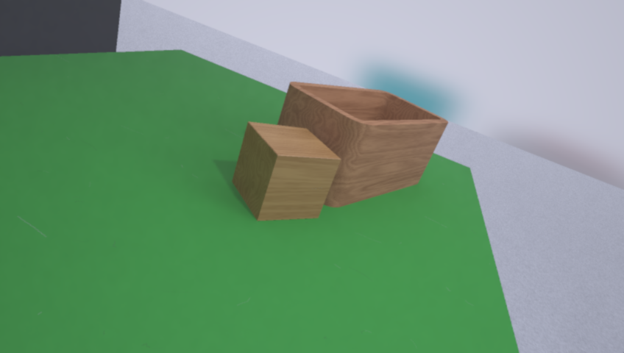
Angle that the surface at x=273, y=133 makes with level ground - 0°
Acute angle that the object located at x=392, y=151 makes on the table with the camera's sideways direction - 47°
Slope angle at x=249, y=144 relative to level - 90°
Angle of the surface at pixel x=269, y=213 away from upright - 0°
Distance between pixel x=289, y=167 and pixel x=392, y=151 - 130 mm
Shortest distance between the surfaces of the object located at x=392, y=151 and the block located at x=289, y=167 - 5 mm
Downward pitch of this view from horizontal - 24°
